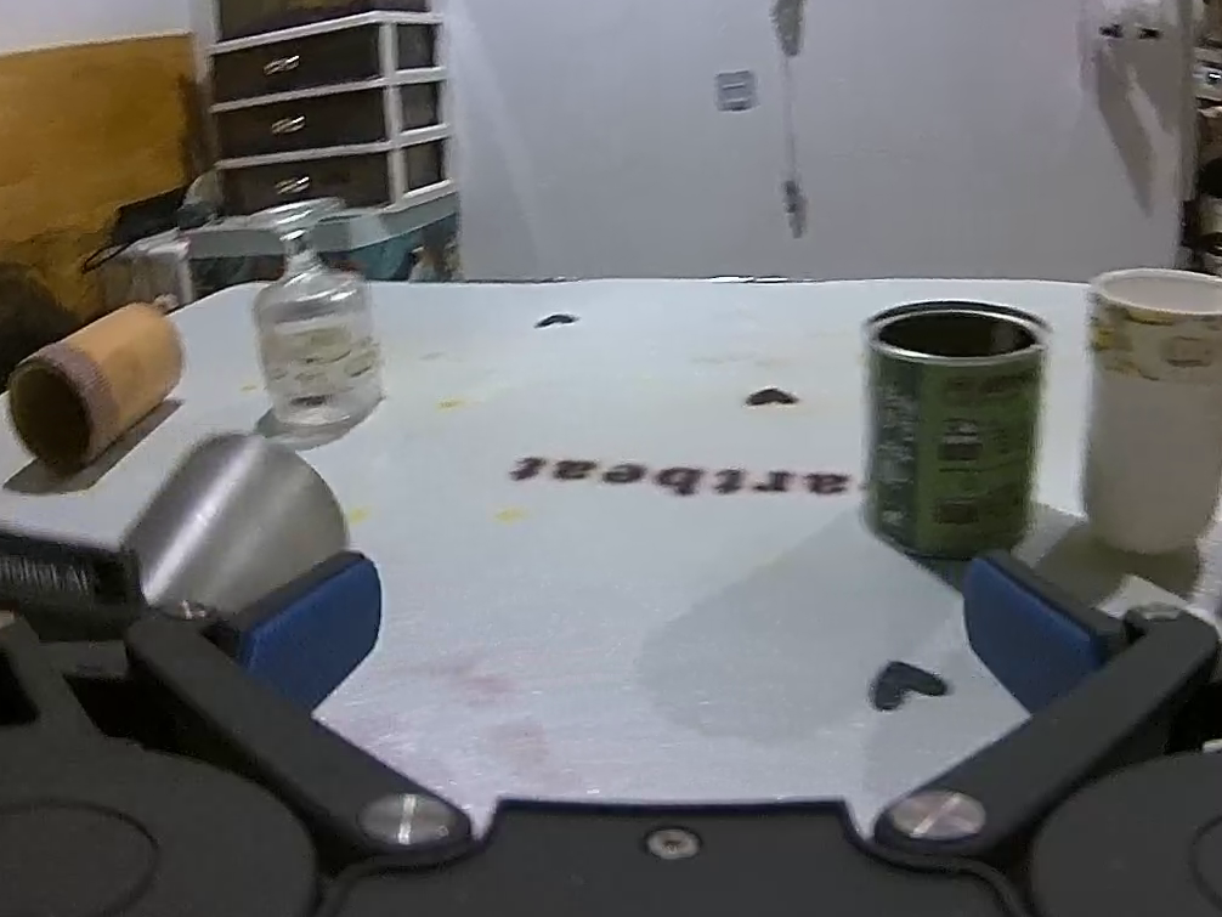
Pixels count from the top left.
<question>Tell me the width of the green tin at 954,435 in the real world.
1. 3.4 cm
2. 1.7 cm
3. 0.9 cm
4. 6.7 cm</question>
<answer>4</answer>
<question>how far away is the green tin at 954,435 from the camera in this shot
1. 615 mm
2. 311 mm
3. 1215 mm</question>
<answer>2</answer>
